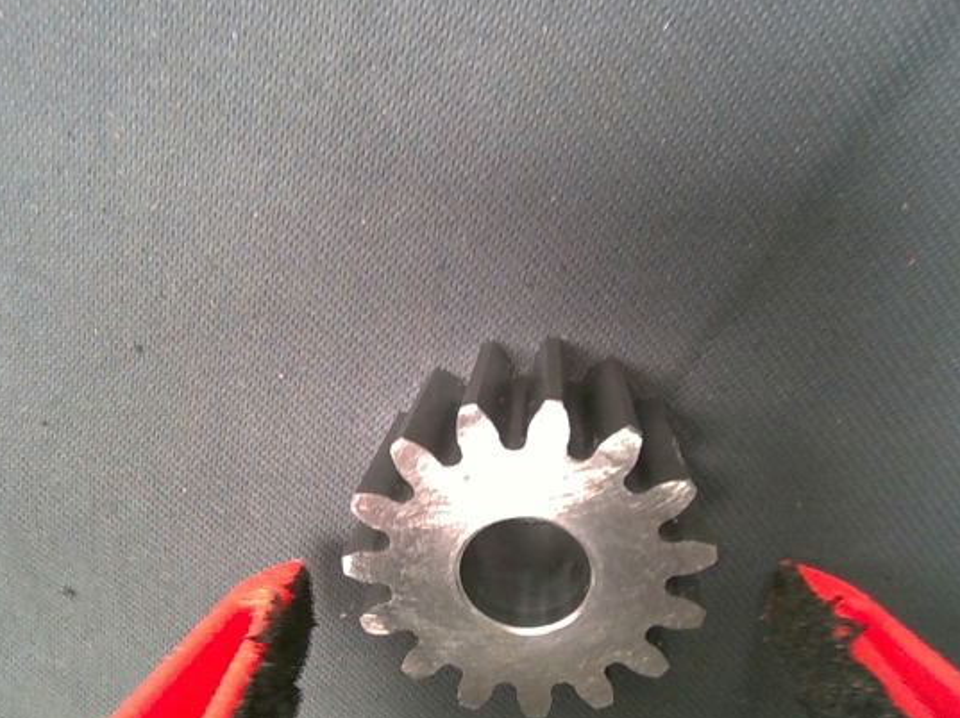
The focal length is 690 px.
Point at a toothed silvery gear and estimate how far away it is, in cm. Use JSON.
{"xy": [522, 493], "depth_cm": 7.4}
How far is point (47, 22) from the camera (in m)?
0.081
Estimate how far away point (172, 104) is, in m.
0.083
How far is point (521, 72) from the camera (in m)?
0.079
